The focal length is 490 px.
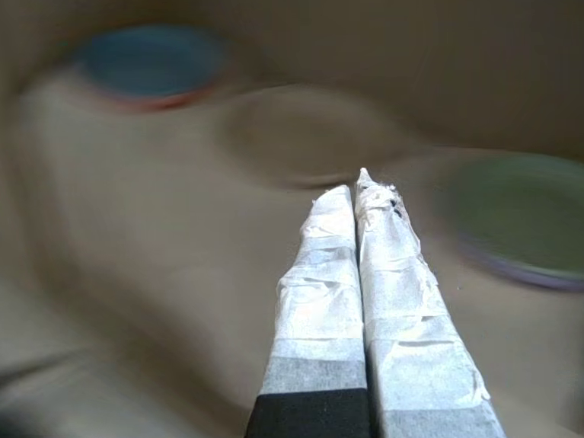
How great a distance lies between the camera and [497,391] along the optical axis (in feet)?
1.280

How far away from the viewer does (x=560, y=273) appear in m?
0.375

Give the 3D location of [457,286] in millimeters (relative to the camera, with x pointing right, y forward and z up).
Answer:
(140, 405, -56)

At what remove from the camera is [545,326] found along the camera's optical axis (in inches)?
14.87

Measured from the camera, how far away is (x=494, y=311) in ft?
1.286

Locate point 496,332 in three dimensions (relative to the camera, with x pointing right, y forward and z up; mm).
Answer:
(167, 390, -92)

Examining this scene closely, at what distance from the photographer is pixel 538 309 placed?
1.254 ft

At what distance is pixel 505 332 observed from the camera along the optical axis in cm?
38.8

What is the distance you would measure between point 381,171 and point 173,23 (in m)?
0.504

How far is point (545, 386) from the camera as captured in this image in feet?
1.213

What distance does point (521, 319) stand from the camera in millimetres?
384

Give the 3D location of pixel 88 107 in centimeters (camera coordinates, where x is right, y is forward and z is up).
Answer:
(-25.1, 62.2, 13.8)

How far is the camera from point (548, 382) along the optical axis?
369mm
